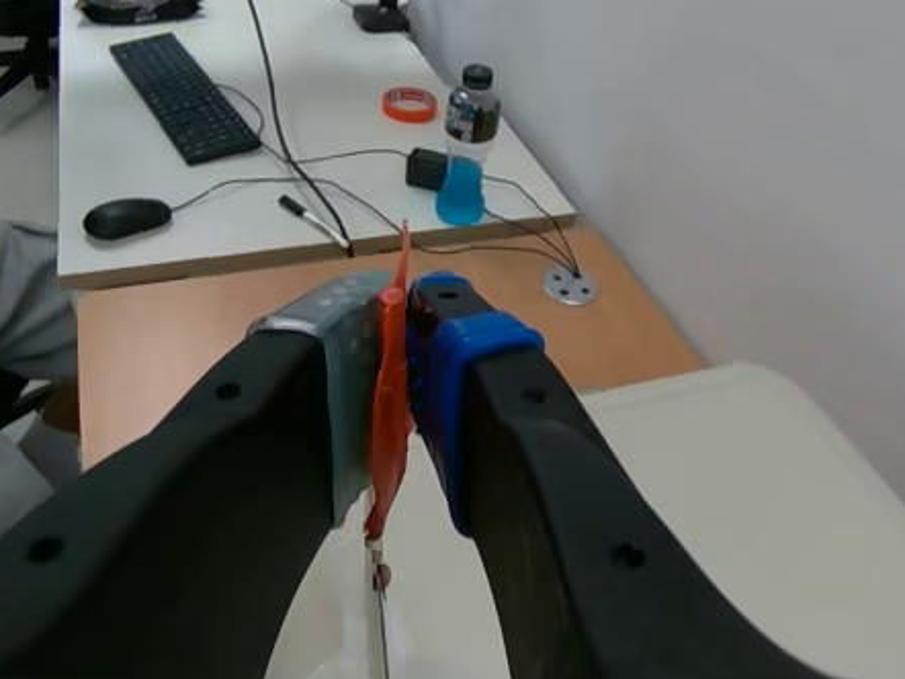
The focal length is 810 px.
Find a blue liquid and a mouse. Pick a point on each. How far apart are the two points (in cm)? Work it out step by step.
Blue liquid: pixel (459, 205), depth ≈ 113.2 cm
Mouse: pixel (123, 217), depth ≈ 100.7 cm
Offset in the image plane ≈ 42.1 cm
Depth offset = 113.2 - 100.7 = 12.5 cm
Total distance = √(offset in the image plane² + depth offset²) = √(42.1² + 12.5²) = 43.9 cm
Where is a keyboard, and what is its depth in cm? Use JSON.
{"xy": [199, 123], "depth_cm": 121.3}
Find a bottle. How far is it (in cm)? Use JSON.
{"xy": [473, 105], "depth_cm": 101.0}
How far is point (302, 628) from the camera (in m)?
0.454
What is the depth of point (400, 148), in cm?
125.8
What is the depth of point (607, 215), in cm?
114.3
